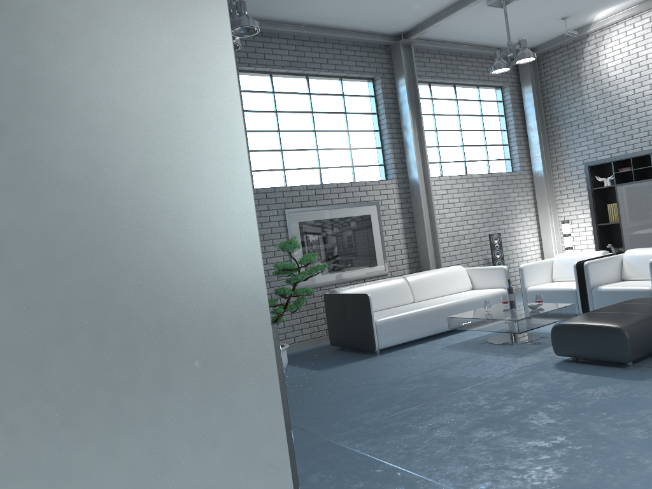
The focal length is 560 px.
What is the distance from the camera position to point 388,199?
7911 mm

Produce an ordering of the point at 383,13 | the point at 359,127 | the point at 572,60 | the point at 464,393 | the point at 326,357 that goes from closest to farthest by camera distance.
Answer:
the point at 464,393 < the point at 326,357 < the point at 383,13 < the point at 359,127 < the point at 572,60

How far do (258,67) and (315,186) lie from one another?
64.1 inches

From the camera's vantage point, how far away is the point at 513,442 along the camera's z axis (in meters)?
3.13

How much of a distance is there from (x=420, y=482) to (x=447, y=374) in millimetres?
2076

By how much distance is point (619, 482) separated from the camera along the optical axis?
252 centimetres

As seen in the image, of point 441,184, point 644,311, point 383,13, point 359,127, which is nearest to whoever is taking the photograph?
point 644,311

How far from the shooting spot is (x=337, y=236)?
7373 mm

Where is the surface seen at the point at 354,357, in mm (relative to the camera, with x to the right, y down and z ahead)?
(307, 1197, 5979)

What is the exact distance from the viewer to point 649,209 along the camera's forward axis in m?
7.77

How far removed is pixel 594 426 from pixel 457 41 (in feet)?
22.1

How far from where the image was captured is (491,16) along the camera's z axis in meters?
7.68

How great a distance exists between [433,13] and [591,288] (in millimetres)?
3953

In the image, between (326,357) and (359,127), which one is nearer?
(326,357)

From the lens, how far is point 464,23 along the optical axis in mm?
7808

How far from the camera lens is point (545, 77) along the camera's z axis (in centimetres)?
949

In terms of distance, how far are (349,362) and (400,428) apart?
2167 mm

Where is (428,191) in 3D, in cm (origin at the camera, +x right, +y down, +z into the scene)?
(146, -74, 800)

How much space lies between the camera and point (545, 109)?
31.4 ft

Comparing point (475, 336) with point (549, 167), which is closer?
point (475, 336)

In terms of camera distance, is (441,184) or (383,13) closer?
(383,13)

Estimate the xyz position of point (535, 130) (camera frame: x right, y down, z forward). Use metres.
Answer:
(3.49, -1.91, 9.41)

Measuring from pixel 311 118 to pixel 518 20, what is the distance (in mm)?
3305
